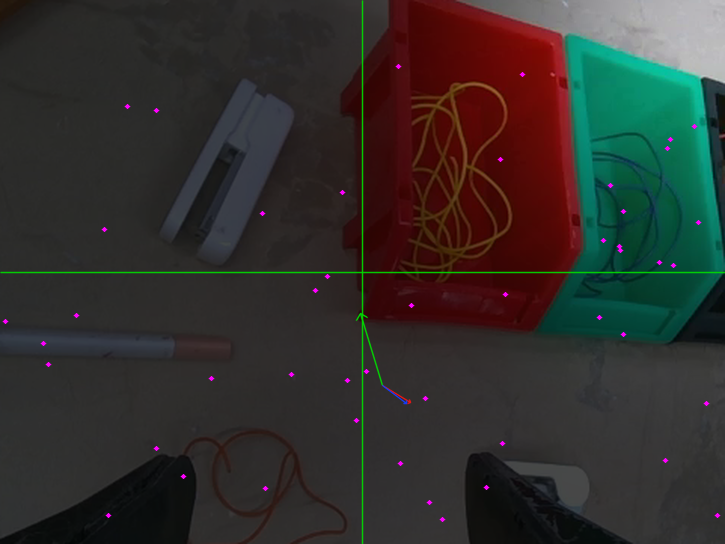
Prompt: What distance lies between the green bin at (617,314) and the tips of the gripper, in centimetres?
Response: 33 centimeters.

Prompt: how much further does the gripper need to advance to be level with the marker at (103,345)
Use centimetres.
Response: 14 centimeters.

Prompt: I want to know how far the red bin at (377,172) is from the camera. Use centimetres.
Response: 37 centimeters.

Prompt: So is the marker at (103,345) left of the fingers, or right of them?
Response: Left.

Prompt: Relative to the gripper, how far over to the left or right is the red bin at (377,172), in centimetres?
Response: Right by 2 centimeters.

